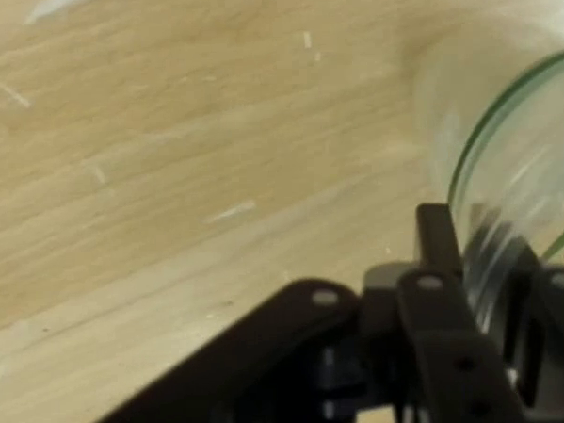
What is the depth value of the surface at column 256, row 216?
0.238 m

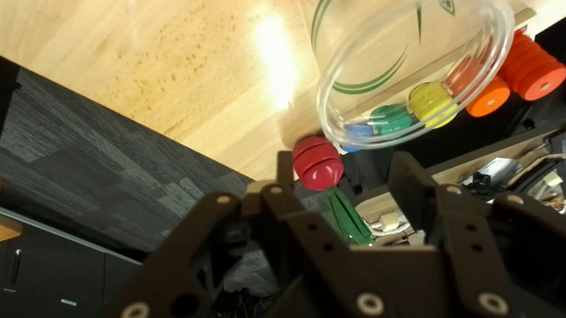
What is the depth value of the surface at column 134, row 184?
1.490 m

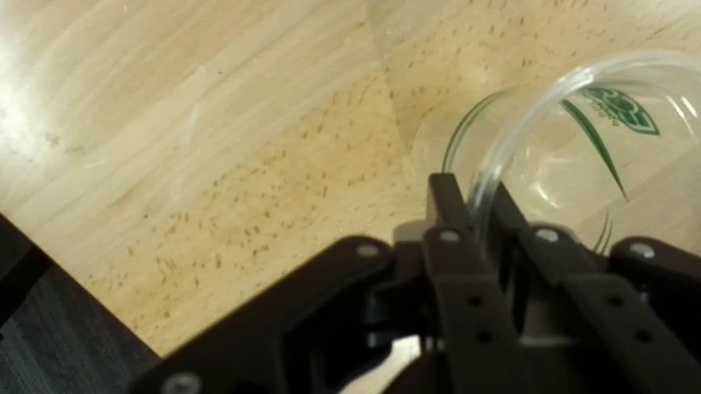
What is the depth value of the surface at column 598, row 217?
0.267 m

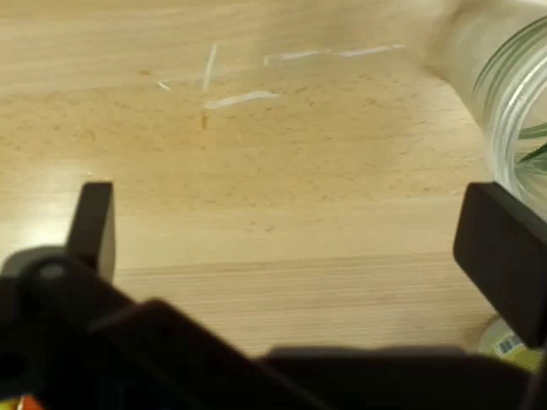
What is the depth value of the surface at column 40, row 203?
0.366 m

